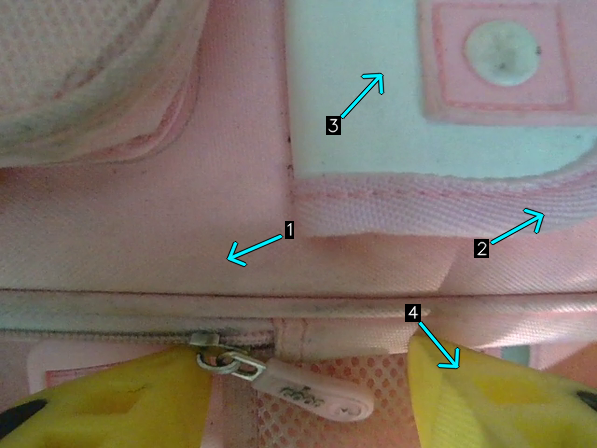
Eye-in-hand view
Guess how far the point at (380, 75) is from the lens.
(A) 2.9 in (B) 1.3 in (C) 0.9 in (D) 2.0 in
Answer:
(A)
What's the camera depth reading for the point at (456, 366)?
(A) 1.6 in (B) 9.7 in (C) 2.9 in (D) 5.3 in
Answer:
(C)
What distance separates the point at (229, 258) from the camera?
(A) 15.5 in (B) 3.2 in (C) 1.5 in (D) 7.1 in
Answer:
(B)
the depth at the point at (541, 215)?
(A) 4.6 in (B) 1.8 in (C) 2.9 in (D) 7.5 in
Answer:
(C)
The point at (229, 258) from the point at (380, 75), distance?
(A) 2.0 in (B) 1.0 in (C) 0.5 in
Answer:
(A)
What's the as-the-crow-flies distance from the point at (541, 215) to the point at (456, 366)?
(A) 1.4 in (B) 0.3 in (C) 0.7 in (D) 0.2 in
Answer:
(A)
